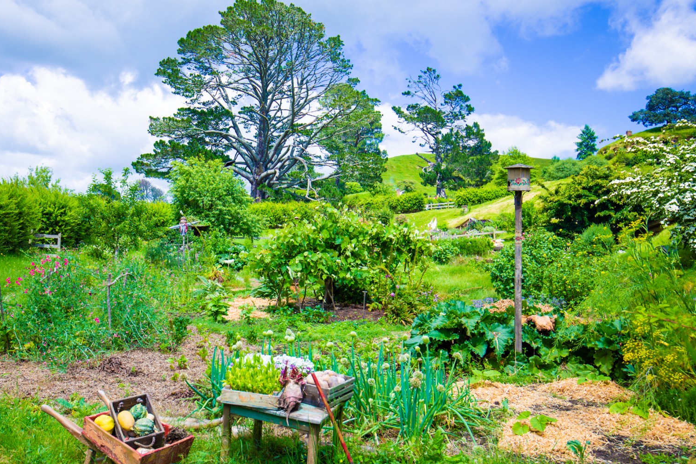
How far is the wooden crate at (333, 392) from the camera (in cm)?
278.5
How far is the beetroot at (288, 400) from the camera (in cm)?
270.1
